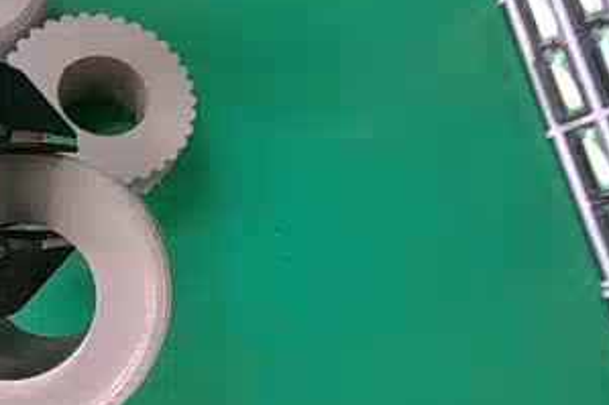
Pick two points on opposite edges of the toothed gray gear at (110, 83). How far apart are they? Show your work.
Physical size ≈ 10.5 cm
Opposite edges: (62, 16), (170, 166)
Apparent size = √((170 − 62)² + (166 − 16)²) = 185 px
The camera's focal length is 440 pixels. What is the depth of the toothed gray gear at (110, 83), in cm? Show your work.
Distance = focal length × physical size ÷ apparent size = 440 × 10.5 ÷ 185 = 25.0 cm
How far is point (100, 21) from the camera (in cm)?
25.7
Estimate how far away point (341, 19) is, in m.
0.395
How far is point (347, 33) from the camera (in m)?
0.394
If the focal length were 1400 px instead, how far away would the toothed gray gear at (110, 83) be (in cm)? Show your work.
Distance = focal length × physical size ÷ apparent size = 1400 × 10.5 ÷ 185 = 79.5 cm
